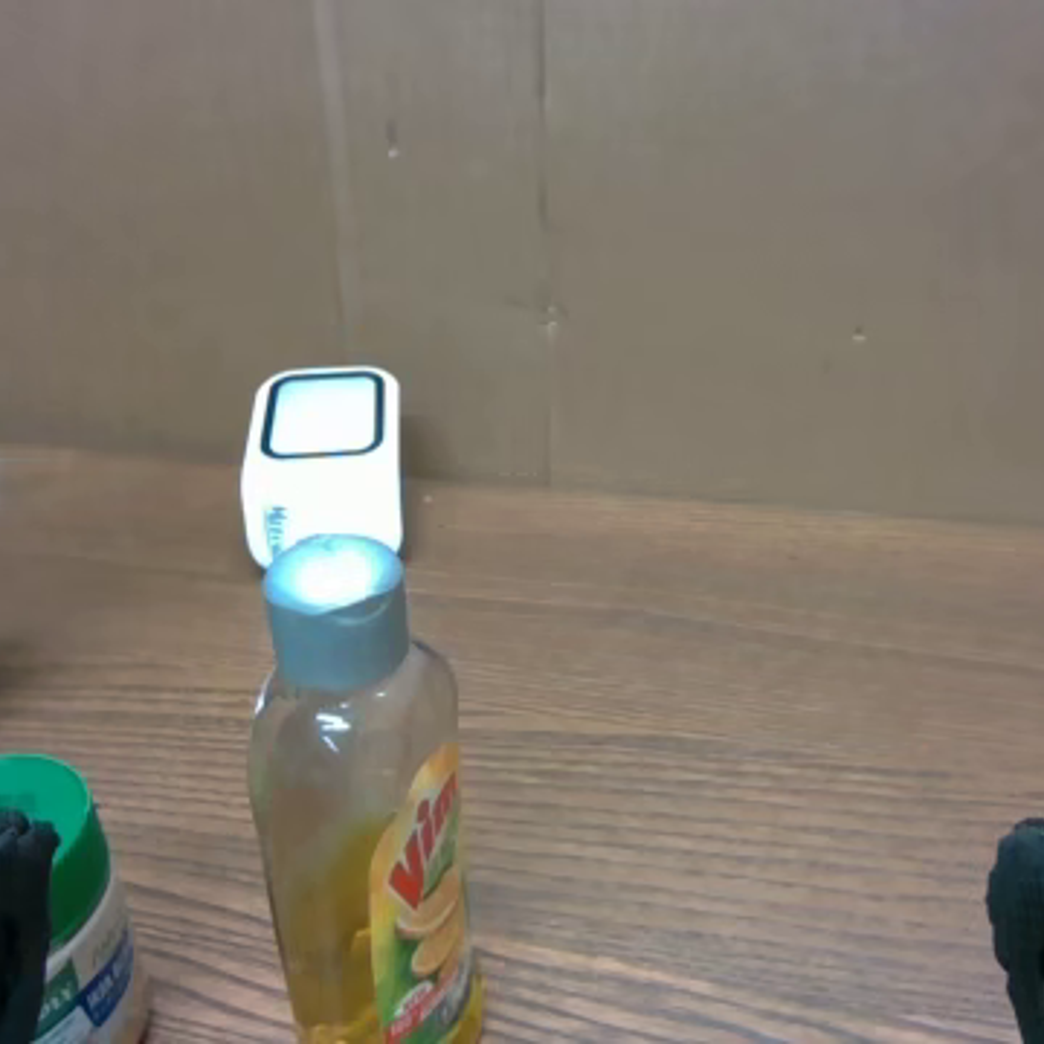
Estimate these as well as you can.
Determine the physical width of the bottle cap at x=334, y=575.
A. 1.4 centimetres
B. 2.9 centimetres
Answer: B. 2.9 centimetres
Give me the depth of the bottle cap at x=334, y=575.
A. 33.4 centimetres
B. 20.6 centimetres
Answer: B. 20.6 centimetres
